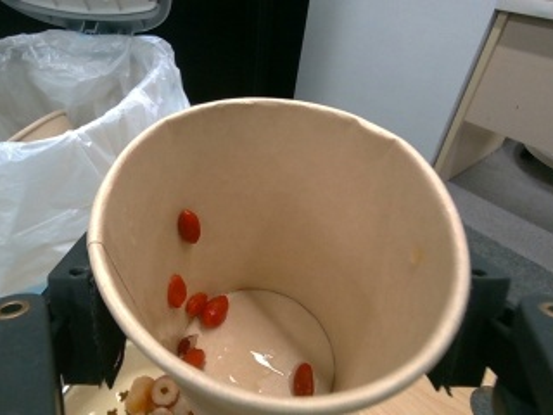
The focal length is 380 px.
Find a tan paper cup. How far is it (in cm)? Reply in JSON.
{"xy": [317, 197], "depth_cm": 12.4}
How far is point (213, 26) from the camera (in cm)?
137.2
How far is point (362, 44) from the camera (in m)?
1.49
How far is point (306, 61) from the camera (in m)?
1.76
